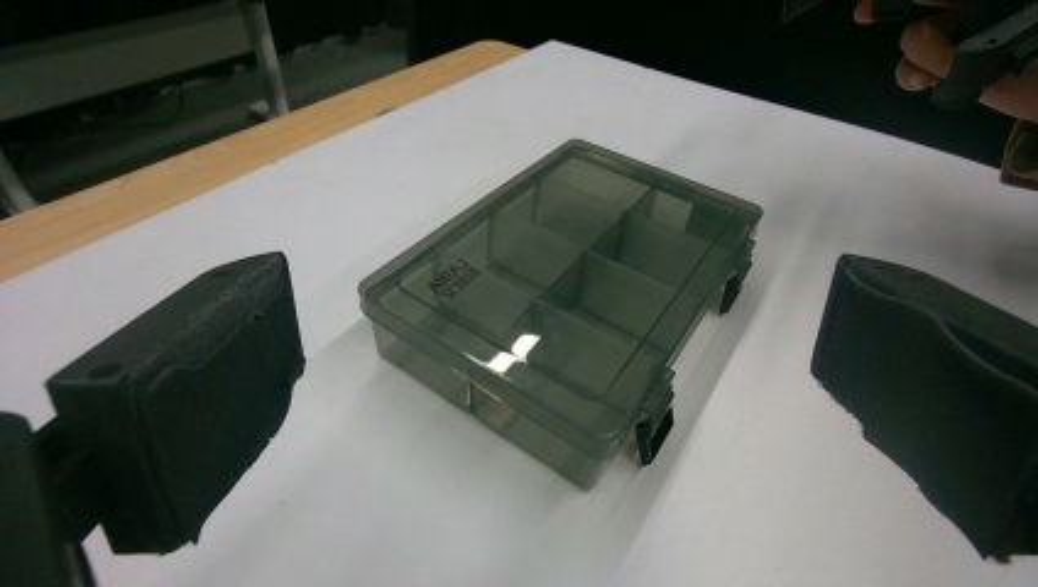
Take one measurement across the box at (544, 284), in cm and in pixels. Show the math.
True size ~ 13.6 cm
Edges: (437, 230), (680, 352)
Size in pixels = sqrt((680 - 437)**2 + (352 - 230)**2) = 272 px
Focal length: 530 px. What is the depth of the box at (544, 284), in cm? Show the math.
Distance from the camera = focal length * true size / size in pixels = 530 * 13.6 / 272 = 26.5 cm
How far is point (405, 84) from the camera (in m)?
0.568
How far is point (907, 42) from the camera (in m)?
0.309
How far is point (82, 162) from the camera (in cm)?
157.2
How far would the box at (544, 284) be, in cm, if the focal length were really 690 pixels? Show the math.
Distance from the camera = focal length * true size / size in pixels = 690 * 13.6 / 272 = 34.5 cm
